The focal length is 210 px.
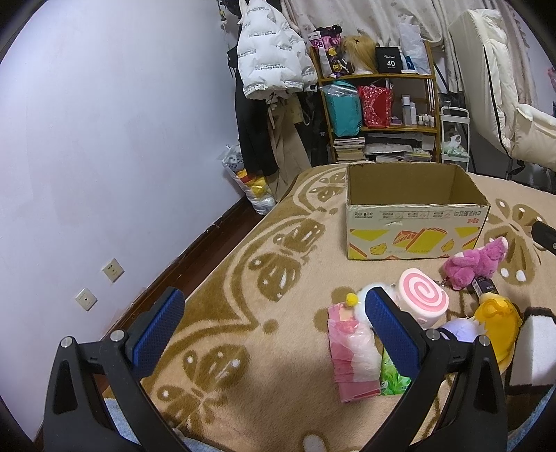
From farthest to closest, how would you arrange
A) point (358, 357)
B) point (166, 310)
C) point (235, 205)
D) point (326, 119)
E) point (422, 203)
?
point (235, 205) → point (326, 119) → point (422, 203) → point (358, 357) → point (166, 310)

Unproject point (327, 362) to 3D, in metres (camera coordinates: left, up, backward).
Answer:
(-0.064, -0.164, -0.217)

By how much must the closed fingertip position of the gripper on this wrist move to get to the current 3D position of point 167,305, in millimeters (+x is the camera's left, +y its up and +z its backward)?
(47, 0, 49)

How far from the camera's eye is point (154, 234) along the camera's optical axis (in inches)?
38.28

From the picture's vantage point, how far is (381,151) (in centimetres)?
112.5

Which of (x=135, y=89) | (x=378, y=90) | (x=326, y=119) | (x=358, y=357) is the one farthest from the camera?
(x=326, y=119)

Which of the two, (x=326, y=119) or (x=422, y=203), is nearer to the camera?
(x=422, y=203)

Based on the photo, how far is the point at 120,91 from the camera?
65.6 centimetres

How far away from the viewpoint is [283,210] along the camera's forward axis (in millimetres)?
554

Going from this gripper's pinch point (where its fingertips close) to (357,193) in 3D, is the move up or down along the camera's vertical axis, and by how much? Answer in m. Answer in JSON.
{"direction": "up", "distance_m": 0.103}

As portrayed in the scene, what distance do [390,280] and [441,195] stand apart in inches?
9.25

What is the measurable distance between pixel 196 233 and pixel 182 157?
1.463 feet

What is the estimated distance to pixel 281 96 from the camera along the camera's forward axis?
1.006 meters

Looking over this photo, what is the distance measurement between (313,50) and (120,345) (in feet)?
4.451

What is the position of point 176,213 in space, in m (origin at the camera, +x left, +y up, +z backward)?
(0.532, 0.074, -1.073)

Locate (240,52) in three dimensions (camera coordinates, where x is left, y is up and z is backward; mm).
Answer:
(167, 833, -762)

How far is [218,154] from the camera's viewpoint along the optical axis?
4.070 feet

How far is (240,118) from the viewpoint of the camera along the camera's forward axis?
1093mm

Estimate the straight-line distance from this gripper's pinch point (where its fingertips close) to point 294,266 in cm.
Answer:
24.9

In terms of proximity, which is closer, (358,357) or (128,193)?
(358,357)

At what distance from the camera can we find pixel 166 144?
94.8cm

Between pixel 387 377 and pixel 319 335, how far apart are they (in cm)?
11.0

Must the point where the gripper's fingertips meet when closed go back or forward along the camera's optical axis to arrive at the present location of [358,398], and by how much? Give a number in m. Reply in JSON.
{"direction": "forward", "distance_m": 0.026}

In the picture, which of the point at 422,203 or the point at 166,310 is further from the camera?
the point at 422,203

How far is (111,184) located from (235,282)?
0.814 m

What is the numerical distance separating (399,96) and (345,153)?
55.1cm

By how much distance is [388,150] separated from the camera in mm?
1106
